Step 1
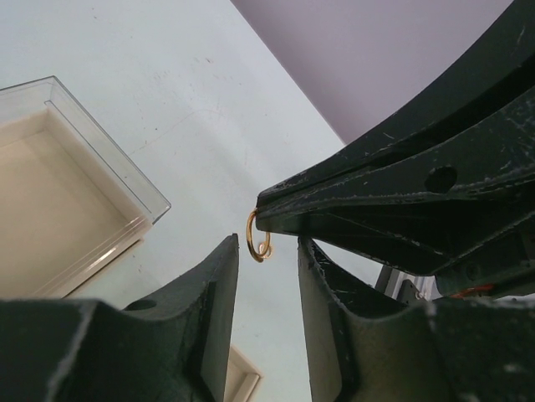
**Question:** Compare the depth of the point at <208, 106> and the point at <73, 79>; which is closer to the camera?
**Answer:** the point at <73, 79>

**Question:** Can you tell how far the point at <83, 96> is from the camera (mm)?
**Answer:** 368 mm

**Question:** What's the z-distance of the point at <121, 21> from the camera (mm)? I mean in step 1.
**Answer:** 443 mm

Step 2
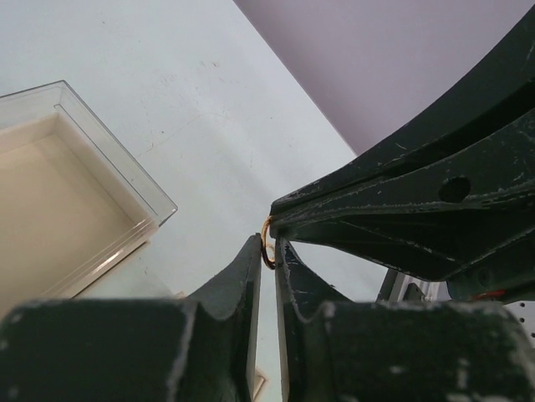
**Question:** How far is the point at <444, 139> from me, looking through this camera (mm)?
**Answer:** 106 mm

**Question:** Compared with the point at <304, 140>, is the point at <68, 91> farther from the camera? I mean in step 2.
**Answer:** no

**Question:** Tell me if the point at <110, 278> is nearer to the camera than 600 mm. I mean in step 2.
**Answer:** yes

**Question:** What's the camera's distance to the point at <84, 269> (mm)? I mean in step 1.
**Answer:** 255 mm

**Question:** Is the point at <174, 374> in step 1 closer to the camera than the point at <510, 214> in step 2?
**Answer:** yes

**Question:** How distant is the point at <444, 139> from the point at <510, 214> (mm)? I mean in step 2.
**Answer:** 32 mm

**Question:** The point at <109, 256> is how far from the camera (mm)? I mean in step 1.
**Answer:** 271 mm

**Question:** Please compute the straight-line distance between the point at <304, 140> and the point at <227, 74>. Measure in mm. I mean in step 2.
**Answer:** 174 mm

